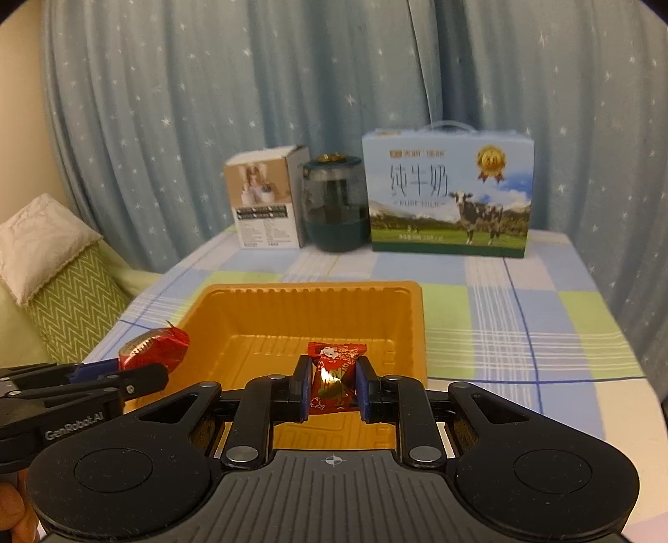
**Question:** What depth would a depth sensor at the camera report for the spot at (x=334, y=376) in centimetres? Answer in a sentence.
**Answer:** I'd estimate 12.8 centimetres.

**Question:** Compared to pixel (x=350, y=116), how much farther from the lens is pixel (x=124, y=280) in centimetres? Tell me briefly.
**Answer:** Around 35.8 centimetres, I think.

**Question:** Let me know whether pixel (x=92, y=246) is farther from the camera than 150 centimetres.
**Answer:** Nope.

**Question:** what is distance of pixel (x=466, y=224) to the camera
(Unit: centimetres) Answer in a sentence.
**Answer:** The camera is 46.7 centimetres from pixel (x=466, y=224).

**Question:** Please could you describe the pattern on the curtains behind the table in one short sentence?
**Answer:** The curtains are dotted with small, pale star shapes.

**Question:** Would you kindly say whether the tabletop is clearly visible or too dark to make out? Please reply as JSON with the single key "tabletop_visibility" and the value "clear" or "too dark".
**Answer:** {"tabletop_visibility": "clear"}

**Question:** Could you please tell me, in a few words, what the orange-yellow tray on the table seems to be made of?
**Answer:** Molded plastic

